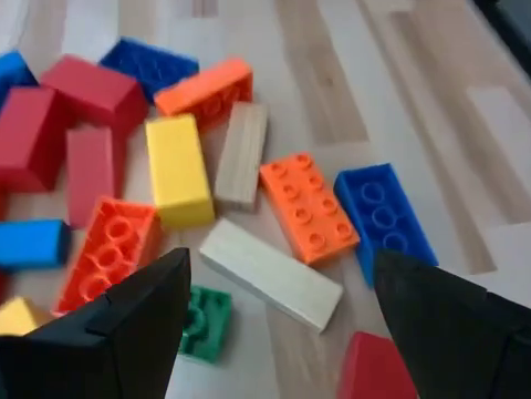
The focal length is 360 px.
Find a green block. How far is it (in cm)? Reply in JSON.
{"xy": [202, 317], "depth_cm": 16.7}
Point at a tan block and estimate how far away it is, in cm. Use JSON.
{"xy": [268, 273], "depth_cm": 18.5}
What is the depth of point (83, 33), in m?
0.298
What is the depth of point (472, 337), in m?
0.066
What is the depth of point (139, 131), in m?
0.246
